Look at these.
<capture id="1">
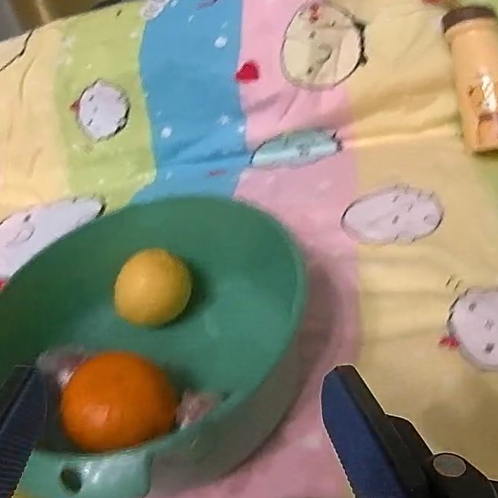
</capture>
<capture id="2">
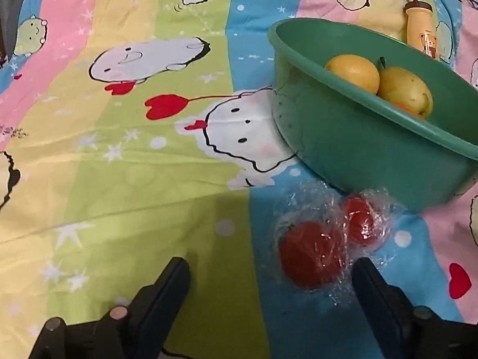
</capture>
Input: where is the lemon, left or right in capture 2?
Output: right
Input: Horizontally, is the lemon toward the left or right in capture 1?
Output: left
